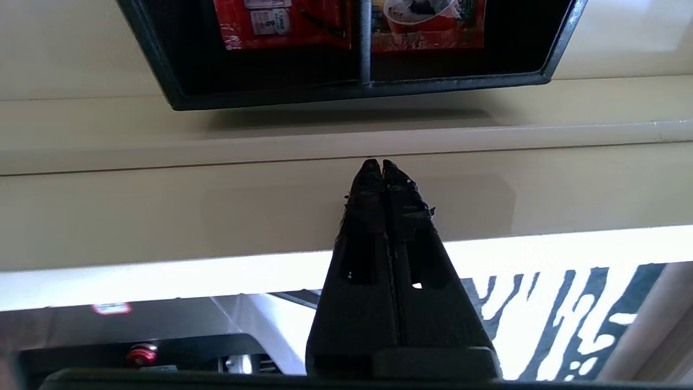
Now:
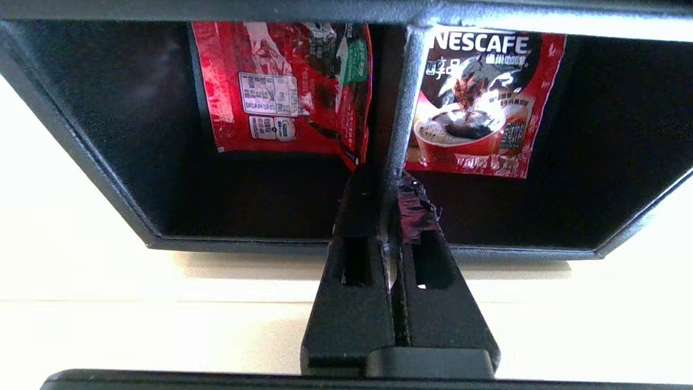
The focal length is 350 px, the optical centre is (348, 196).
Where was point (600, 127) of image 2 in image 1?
out of view
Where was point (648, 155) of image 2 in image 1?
out of view
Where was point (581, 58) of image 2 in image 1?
out of view
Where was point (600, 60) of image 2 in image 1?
out of view
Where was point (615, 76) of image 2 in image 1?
out of view
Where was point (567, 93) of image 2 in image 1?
out of view
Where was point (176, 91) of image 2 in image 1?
out of view
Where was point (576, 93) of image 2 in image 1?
out of view
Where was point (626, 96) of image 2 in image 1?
out of view
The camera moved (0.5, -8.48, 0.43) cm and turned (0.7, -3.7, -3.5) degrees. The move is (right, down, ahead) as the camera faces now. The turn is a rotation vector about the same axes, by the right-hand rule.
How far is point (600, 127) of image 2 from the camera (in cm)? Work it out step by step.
In image 1: out of view, so can't triangulate
Depth ≈ 15.9 cm
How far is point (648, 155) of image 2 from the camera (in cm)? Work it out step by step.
In image 1: out of view, so can't triangulate
Depth ≈ 13.9 cm
